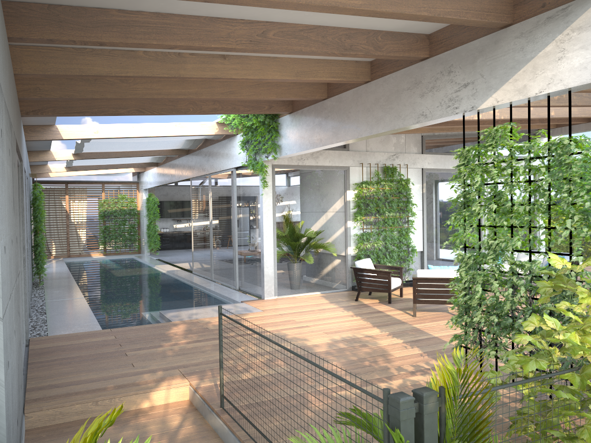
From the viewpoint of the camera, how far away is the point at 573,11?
414 centimetres

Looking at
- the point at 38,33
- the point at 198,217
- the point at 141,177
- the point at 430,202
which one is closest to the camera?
the point at 38,33

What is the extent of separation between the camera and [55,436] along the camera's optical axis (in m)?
4.43

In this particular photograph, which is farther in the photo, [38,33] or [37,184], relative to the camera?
[37,184]

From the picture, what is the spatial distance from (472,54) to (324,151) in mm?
5605

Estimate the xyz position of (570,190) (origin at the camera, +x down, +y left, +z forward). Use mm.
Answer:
(-262, -2289, 4261)

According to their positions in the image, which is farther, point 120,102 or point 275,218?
point 275,218

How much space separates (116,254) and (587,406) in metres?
20.9

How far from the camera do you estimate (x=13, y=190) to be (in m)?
3.98

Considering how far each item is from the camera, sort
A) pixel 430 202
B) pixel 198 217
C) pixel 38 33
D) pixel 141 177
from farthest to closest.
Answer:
pixel 141 177 > pixel 198 217 > pixel 430 202 > pixel 38 33

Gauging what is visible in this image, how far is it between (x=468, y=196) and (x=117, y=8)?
145 inches

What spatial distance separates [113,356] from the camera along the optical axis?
623 cm

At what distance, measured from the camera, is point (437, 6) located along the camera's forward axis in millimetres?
4280

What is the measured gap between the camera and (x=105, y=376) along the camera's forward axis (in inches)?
216

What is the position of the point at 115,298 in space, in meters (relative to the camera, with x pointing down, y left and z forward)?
(1.66, 3.88, 11.02)

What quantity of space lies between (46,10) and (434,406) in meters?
3.93

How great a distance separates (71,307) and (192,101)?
4681 millimetres

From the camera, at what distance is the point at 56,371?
5680mm

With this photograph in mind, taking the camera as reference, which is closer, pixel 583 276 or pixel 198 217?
pixel 583 276

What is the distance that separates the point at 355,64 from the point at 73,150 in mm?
9577

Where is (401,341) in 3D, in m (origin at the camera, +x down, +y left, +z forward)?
(1.57, -1.40, 6.71)

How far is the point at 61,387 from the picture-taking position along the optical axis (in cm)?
517

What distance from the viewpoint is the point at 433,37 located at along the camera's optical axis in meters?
5.63
